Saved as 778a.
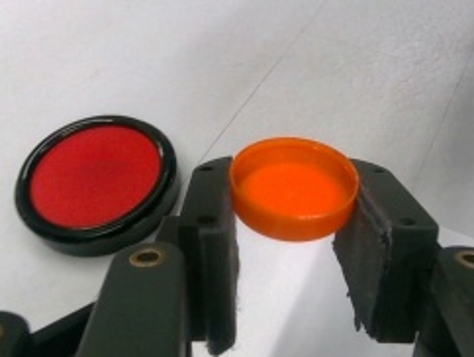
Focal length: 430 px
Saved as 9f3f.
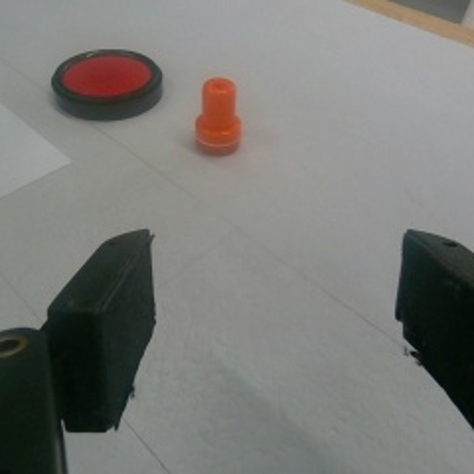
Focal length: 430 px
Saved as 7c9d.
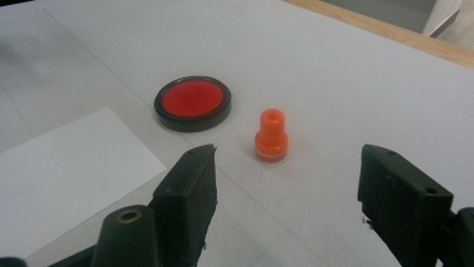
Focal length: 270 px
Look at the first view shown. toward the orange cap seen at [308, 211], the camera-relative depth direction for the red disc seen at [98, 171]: closer
